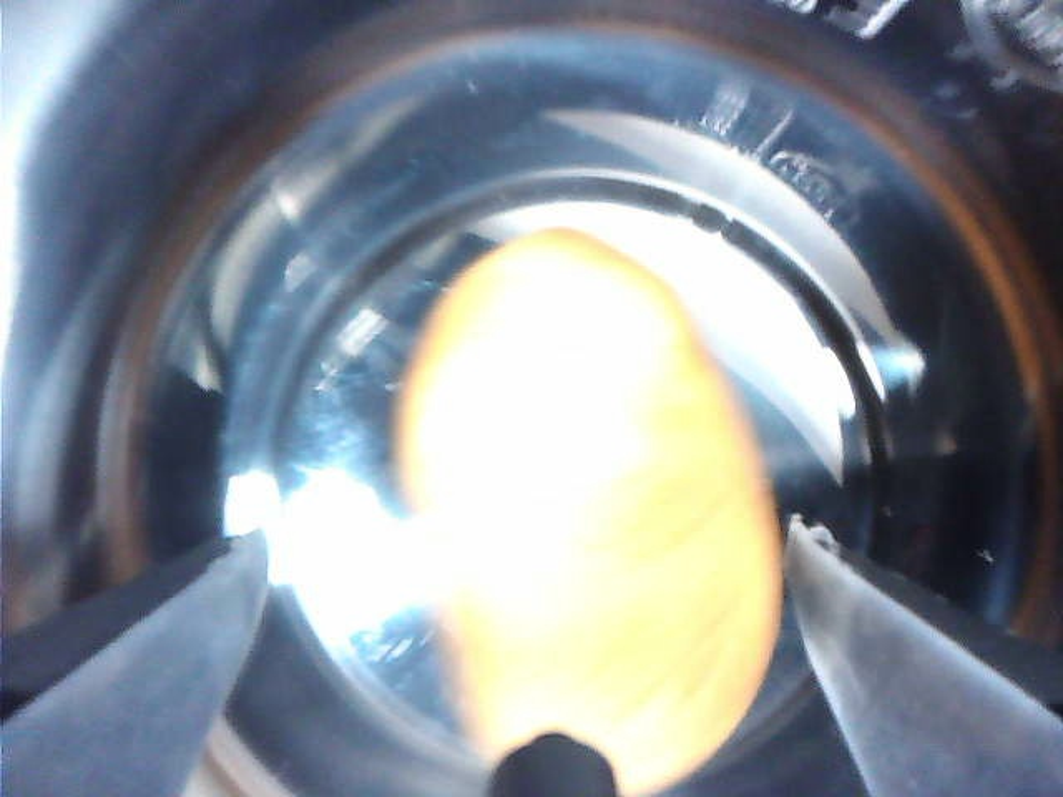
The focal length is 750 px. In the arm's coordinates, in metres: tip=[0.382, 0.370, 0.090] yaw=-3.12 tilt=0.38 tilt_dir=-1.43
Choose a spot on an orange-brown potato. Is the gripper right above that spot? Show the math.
Orange-brown potato: pixel (582, 498)
Where the gripper would land: (543, 540)
Gap right in the picture ~ 0.007 m
Gap up in the picture ~ 0.011 m
Picture right, in the arm's axes = (cos(yaw), sin(yaw)) = (cos(-3.12), sin(-3.12)) = (-1.000, -0.022)
Picture up, in the arm's axes = (-sin(yaw), cos(yaw)) = (0.022, -1.000)
Move = gap right * picture right + gap up * picture up = 0.007 * (-1.000, -0.022) + 0.011 * (0.022, -1.000) = (-0.007, -0.011) m
Goal = tip + move = (0.382, 0.370) + (-0.007, -0.011) = (0.375, 0.359) m
Length of the move = sqrt((-0.007)**2 + (-0.011)**2) = 0.013 m
Lined up (within 0.02 m)? 0.013 < 0.02, so yes
